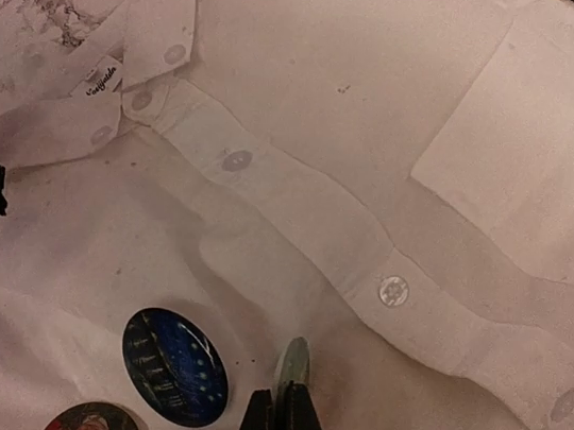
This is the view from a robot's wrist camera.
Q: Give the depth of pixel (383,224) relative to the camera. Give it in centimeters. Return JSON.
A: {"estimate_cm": 14.0}
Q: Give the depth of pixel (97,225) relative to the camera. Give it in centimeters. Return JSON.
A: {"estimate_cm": 15.5}
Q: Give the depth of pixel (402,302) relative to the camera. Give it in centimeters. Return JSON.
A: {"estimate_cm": 13.1}
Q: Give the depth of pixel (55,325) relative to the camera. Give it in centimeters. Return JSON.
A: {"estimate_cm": 14.0}
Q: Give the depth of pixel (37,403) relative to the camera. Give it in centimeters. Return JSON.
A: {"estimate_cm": 12.9}
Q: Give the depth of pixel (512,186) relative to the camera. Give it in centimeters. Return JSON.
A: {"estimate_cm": 14.1}
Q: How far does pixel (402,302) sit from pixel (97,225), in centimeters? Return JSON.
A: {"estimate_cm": 13.6}
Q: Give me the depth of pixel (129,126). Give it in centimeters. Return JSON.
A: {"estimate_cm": 17.0}
